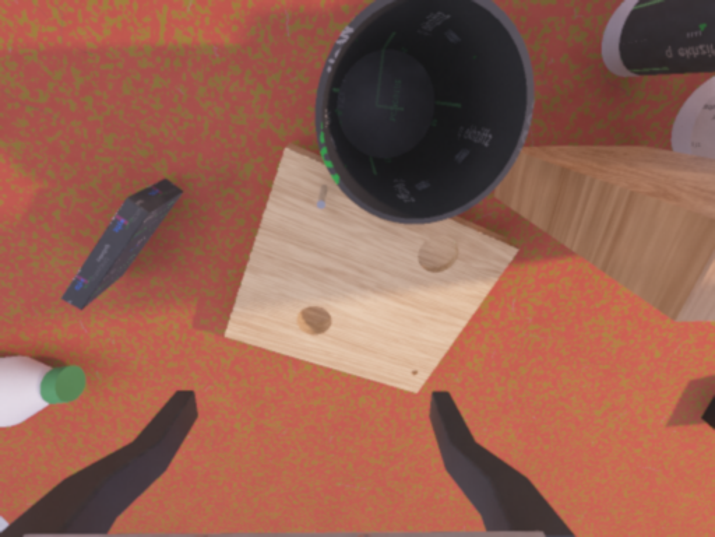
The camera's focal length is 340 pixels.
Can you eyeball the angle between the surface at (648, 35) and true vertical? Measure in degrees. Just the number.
0
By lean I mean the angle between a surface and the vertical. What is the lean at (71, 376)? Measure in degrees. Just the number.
0
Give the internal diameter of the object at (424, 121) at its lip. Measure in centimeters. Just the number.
7.1
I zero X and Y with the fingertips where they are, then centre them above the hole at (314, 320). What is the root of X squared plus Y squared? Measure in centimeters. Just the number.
5.9
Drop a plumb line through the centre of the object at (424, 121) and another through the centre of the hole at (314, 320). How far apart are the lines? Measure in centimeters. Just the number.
16.6
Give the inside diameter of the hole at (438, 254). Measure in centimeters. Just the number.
3.1
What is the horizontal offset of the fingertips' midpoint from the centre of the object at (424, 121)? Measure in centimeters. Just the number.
10.8
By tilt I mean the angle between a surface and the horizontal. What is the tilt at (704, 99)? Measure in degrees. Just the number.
89
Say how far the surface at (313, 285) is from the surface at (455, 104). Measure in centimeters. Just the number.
15.6
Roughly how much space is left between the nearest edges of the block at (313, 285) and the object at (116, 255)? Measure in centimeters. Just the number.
5.9
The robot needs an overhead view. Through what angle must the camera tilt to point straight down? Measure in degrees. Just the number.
28
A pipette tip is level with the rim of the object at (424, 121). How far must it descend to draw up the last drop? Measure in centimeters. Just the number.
11.4
